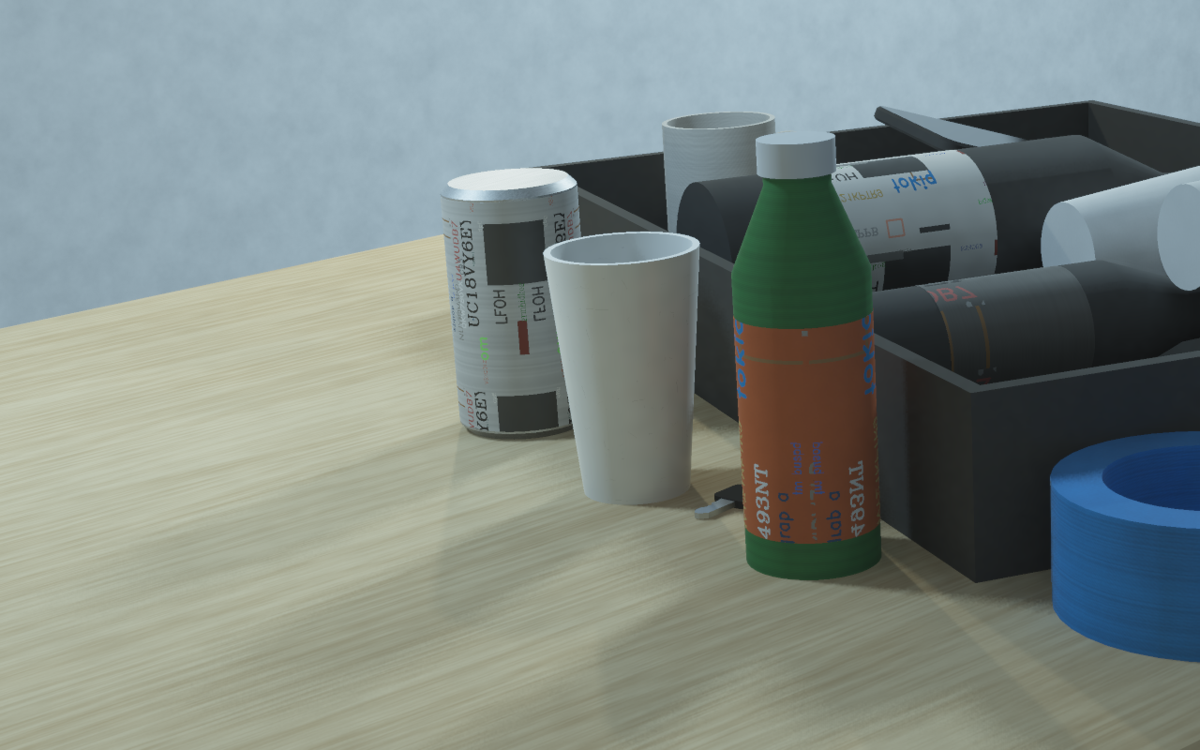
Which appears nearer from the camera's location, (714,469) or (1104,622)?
(1104,622)

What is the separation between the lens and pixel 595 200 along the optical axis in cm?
123.8

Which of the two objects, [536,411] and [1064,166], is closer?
[536,411]

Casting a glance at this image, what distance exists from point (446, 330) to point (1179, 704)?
0.648 meters

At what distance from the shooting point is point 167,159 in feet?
10.689

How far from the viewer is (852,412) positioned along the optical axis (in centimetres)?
82.7

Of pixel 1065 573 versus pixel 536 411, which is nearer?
pixel 1065 573

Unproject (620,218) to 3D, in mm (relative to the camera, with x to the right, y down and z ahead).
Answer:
(11, -85, 1188)

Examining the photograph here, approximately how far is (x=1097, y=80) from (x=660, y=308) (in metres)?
3.522

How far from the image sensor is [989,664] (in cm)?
75.0

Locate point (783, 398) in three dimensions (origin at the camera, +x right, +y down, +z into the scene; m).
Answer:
(0.069, 0.009, 0.823)

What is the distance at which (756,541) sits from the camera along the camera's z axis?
850 mm

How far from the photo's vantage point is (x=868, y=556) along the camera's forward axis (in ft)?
2.778

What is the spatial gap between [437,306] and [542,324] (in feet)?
1.035

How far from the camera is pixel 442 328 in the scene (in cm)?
128.3

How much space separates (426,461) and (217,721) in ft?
0.961

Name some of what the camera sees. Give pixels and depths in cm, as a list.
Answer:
- cup (628, 359): 92.0 cm
- can (507, 298): 102.9 cm

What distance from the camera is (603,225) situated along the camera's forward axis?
4.000ft
